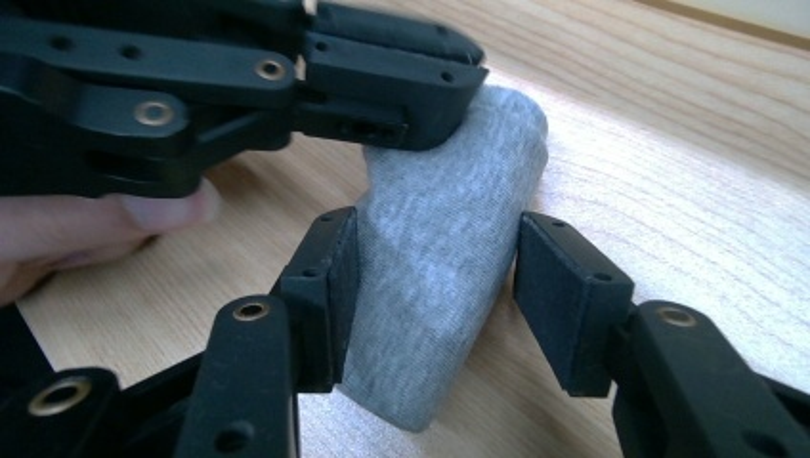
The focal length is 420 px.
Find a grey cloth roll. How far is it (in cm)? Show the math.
Location: (444, 277)
Endpoints: (358, 229), (505, 278)
Size in the image = √((505 - 358)² + (278 - 229)²) = 155 px
Actual size ≈ 3.4 cm
Distance = focal length × actual size / size in the image = 420 × 3.4 / 155 = 9.2 cm
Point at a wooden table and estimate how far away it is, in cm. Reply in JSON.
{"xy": [688, 144], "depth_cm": 11.7}
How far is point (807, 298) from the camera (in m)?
0.097
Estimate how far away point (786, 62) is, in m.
0.118
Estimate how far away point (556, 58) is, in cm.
13.9
